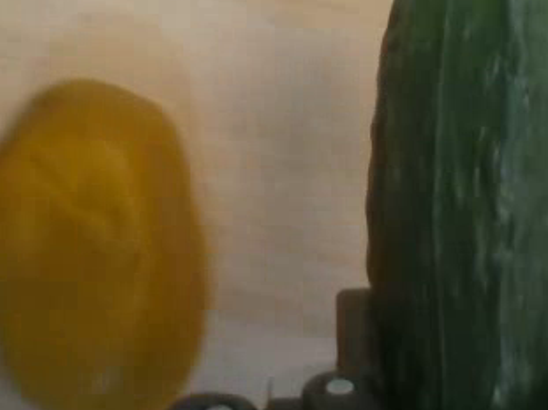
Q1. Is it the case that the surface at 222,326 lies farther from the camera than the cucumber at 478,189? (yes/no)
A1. yes

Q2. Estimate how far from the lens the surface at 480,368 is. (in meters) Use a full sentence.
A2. The surface at 480,368 sits 0.144 meters from the camera.

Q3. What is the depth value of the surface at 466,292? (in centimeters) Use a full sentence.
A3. In this image, the depth of the surface at 466,292 is roughly 14.5 centimeters.

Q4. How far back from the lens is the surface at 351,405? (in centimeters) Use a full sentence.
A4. Looking through the camera, the surface at 351,405 is about 12.9 centimeters away.

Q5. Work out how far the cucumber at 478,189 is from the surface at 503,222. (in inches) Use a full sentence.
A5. Measured point to point, the cucumber at 478,189 and the surface at 503,222 are 0.2 inches apart.

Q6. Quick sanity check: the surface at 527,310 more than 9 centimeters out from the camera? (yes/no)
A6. yes

